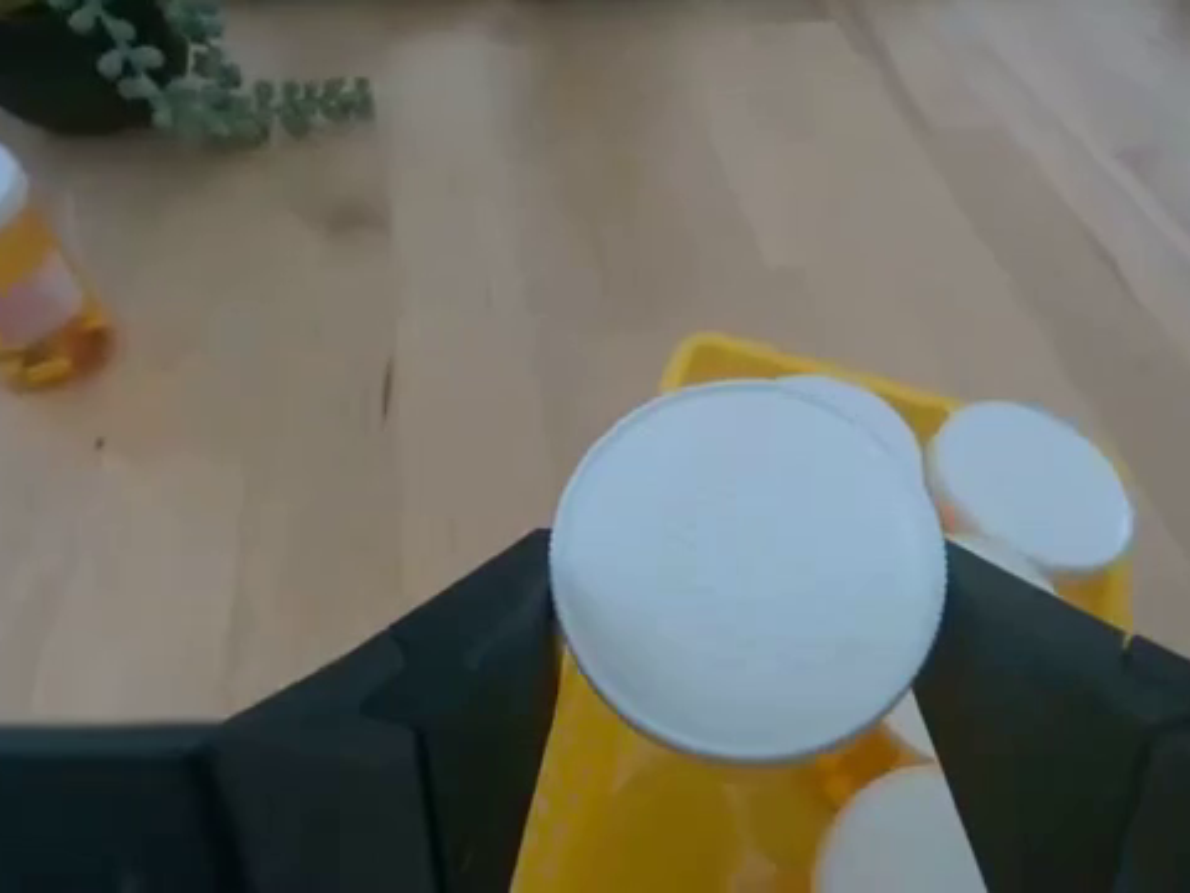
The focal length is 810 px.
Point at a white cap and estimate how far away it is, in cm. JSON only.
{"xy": [747, 537], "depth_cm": 11.1}
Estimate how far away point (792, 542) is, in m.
0.110
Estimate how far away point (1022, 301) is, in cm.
31.5
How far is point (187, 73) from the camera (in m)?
0.320
